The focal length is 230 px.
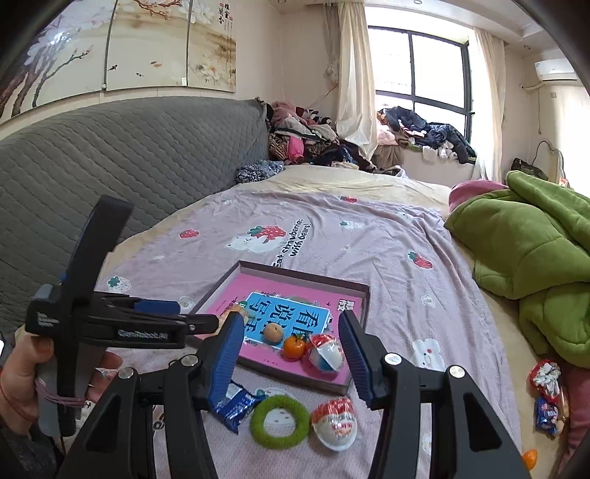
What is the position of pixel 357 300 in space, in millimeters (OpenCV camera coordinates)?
(128, 86, 436)

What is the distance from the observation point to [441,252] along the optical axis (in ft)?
1.79

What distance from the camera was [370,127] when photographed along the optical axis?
6.721 ft

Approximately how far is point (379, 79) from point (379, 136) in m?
1.26

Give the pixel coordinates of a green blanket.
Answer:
[534,251]

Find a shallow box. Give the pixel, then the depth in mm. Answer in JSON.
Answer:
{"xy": [359, 295], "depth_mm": 444}

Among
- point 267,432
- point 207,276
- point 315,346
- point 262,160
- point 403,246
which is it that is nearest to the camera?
point 267,432

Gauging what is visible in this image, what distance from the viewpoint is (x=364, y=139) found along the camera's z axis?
2.06 meters

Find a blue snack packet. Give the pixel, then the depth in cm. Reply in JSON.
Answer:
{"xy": [233, 404], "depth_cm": 24.1}

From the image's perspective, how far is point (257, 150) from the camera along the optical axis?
1551 mm

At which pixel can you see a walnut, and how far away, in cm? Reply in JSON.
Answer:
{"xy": [273, 332], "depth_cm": 35.3}

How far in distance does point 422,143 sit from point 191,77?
249.1cm

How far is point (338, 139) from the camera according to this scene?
1970mm

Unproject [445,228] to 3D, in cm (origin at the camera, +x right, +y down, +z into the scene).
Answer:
(52.3, -10.0, 64.8)

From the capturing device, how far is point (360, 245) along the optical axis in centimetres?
61.2

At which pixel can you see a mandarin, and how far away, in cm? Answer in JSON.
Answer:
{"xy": [294, 347], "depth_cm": 32.6}

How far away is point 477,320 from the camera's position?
0.34 meters

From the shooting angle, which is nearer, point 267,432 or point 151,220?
point 267,432

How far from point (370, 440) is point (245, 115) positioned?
5.919 ft

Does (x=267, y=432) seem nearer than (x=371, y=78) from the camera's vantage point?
Yes

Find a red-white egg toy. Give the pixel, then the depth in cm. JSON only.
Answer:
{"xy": [326, 356], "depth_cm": 28.9}

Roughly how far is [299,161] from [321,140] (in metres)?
0.32

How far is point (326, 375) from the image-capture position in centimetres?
30.5
